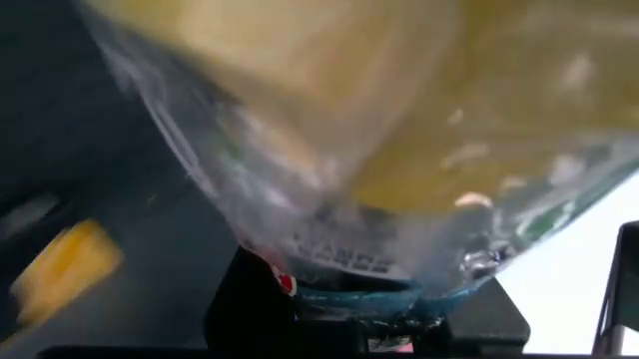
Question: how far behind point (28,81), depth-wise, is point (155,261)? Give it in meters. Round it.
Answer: 0.12 meters

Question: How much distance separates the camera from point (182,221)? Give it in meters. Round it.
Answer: 0.37 meters

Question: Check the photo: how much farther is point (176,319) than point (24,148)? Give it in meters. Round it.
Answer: 0.06 meters

